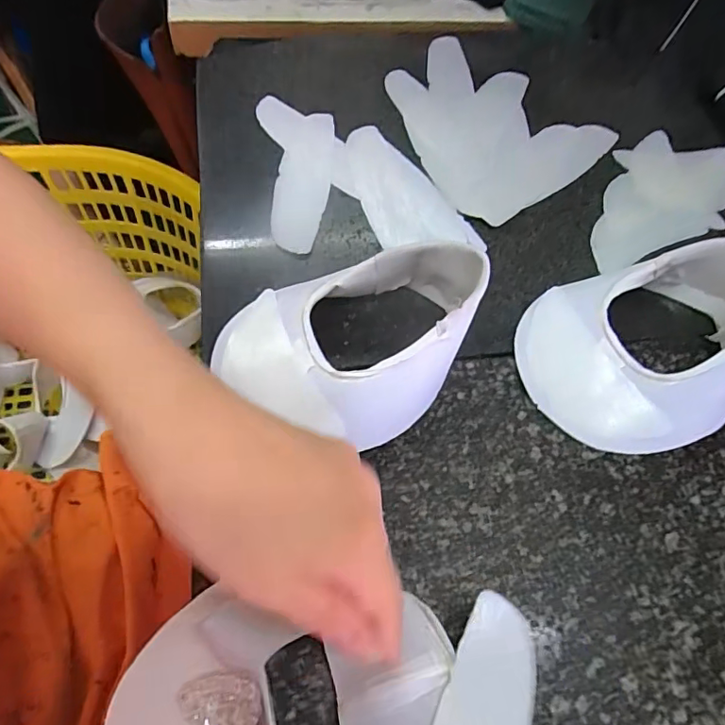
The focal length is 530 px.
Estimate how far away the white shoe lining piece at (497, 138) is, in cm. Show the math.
Opposite edges: (386, 75), (563, 187)
Real size: about 18.1 cm
Size in the image = sqrt((563 - 386)^2 + (187 - 75)^2) = 209 px
Distance from the camera = focal length * real size / size in the image = 530 * 18.1 / 209 = 45.9 cm
